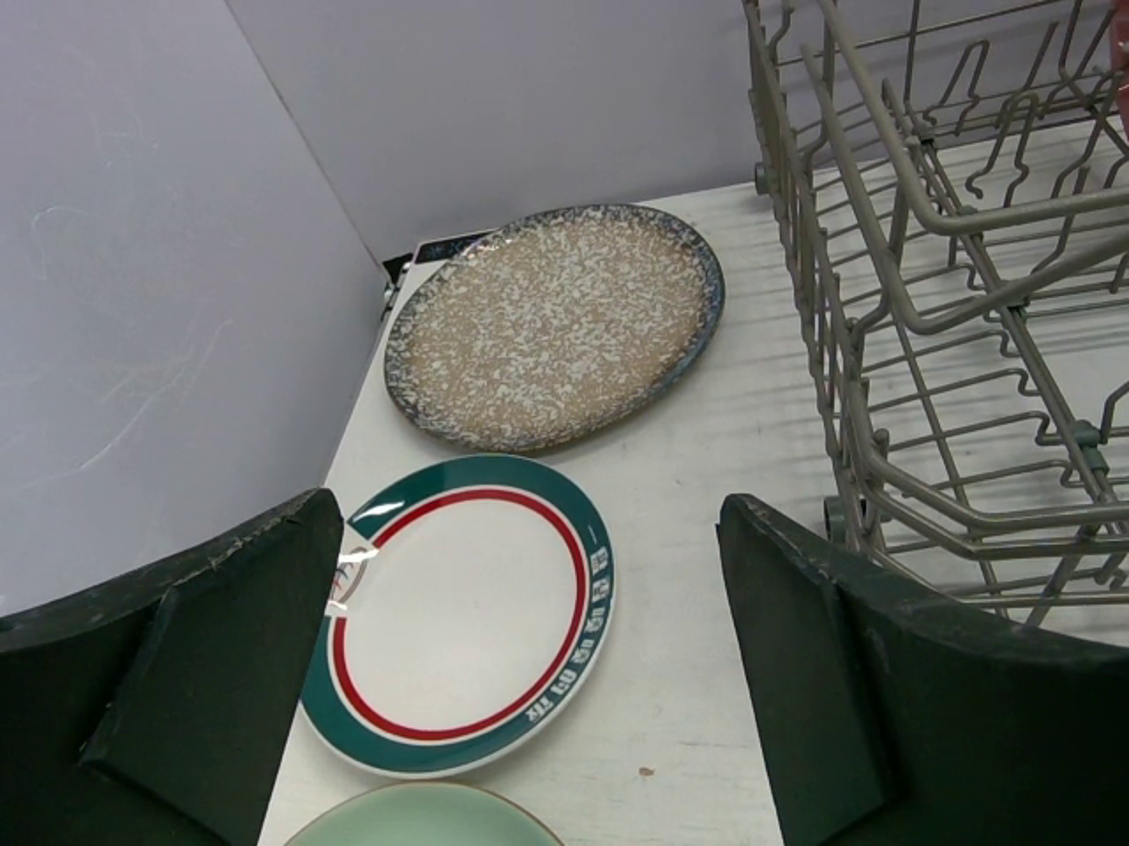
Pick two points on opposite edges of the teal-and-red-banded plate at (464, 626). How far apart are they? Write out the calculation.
True span ≈ 19.4 cm
Edges: (424, 777), (509, 456)
Span in pixels = √((509 − 424)² + (777 − 456)²) = 332 px
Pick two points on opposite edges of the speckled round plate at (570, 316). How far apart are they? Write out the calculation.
True span ≈ 27.0 cm
Edges: (397, 405), (710, 249)
Span in pixels = √((710 − 397)² + (405 − 249)²) = 350 px
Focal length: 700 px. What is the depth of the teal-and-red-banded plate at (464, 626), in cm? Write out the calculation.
Distance = focal length × true span ÷ span in pixels = 700 × 19.4 ÷ 332 = 40.9 cm
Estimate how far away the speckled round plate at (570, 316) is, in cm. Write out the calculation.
Distance = focal length × true span ÷ span in pixels = 700 × 27.0 ÷ 350 = 54.0 cm
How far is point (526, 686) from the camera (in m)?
0.36
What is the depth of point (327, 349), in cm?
61.3
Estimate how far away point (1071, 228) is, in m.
0.44
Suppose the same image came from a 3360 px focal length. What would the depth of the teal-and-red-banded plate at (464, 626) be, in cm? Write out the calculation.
Distance = focal length × true span ÷ span in pixels = 3360 × 19.4 ÷ 332 = 196.3 cm
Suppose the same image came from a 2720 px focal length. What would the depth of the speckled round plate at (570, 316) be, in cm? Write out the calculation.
Distance = focal length × true span ÷ span in pixels = 2720 × 27.0 ÷ 350 = 209.8 cm
